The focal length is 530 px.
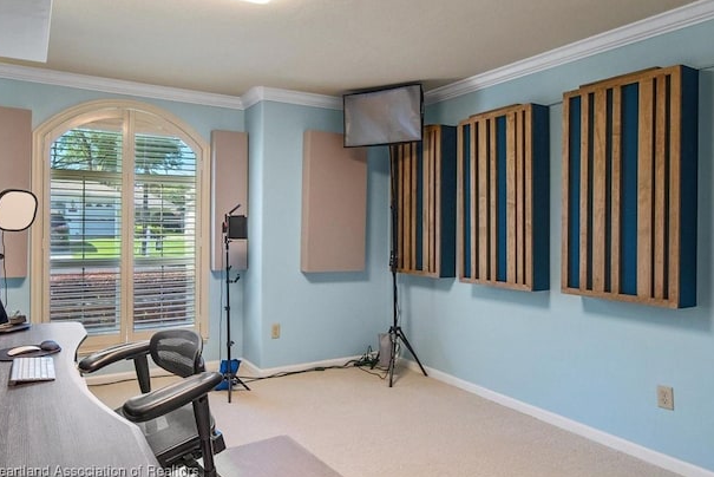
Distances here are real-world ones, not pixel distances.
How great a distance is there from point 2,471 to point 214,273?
11.5 feet

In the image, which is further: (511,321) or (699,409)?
(511,321)

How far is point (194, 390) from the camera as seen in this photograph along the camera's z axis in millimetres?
1714

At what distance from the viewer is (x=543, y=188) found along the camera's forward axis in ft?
11.2

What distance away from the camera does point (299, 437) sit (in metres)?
3.13

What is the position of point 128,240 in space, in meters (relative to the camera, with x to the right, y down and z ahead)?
(-1.82, 0.01, 4.22)

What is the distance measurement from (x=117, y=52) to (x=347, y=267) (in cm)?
239

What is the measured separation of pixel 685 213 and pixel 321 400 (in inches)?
101

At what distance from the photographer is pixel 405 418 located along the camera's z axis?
3445mm

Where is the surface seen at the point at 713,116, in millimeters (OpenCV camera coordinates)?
(1767, -606, 2591)

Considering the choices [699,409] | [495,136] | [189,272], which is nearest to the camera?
[699,409]

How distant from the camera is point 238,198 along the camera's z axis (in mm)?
4570

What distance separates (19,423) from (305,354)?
10.7ft

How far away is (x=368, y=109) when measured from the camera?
424cm

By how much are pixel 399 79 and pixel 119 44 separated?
1.92 meters

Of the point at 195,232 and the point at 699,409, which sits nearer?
the point at 699,409

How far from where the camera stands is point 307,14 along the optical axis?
2764mm

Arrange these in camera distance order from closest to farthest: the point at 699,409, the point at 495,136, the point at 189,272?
the point at 699,409, the point at 495,136, the point at 189,272

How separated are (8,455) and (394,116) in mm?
3425

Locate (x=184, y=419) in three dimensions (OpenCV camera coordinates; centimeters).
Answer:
(-66, 70, 205)

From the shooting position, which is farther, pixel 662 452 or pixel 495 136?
pixel 495 136

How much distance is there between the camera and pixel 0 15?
228cm

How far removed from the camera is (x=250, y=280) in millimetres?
4545
